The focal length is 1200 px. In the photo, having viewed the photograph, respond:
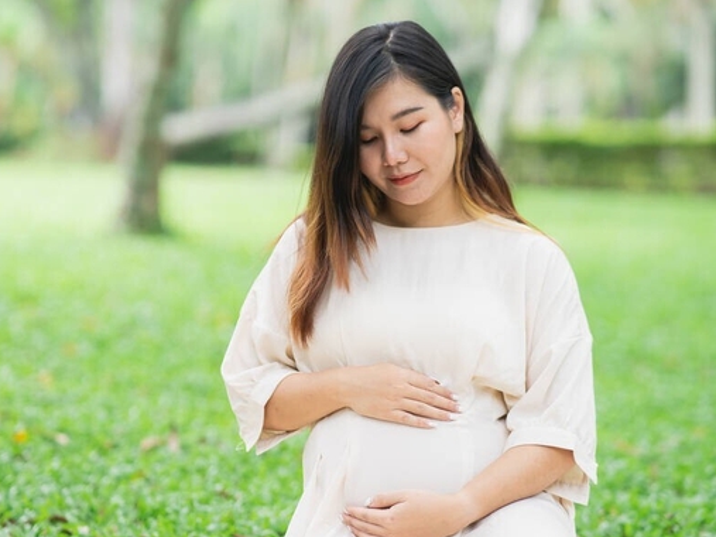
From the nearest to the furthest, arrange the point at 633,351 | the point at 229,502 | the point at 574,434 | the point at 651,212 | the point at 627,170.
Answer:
1. the point at 574,434
2. the point at 229,502
3. the point at 633,351
4. the point at 651,212
5. the point at 627,170

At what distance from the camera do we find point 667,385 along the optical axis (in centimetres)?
821

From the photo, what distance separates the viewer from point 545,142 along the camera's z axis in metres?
27.7

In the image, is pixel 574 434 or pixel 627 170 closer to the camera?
pixel 574 434

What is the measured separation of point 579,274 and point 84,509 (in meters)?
9.24

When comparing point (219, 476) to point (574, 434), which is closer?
point (574, 434)

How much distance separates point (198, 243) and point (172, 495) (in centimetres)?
905

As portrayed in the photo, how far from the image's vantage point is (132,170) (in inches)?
548

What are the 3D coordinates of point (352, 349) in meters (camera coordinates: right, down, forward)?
(-0.01, 0.18, 2.70)

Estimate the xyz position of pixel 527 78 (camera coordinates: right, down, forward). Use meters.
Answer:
(5.74, -6.43, 40.77)

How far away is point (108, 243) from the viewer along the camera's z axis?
13.1 m

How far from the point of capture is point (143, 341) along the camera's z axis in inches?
327

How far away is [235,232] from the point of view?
15.4 m

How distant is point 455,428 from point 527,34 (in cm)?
1648

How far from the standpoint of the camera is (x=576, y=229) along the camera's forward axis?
1759 cm

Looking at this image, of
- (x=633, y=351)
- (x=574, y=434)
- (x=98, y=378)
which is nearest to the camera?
(x=574, y=434)

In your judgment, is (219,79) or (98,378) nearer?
(98,378)

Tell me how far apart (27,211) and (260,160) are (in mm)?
19229

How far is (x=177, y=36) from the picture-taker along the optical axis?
13.6 metres

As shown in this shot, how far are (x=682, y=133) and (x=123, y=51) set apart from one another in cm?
1525

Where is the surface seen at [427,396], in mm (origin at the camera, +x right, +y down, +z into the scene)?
(150, 278, 2610)

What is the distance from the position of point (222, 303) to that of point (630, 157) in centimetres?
1875

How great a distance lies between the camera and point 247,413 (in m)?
2.75
